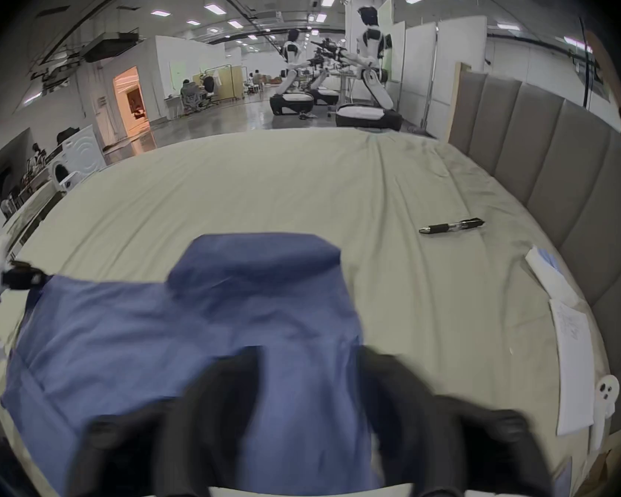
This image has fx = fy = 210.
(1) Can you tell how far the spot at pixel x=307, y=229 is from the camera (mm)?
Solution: The spot at pixel x=307, y=229 sits about 290 mm away.
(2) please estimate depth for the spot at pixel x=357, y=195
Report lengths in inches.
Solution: Estimated at 14.0 in.
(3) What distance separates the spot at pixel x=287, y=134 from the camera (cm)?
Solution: 66.3 cm from the camera.
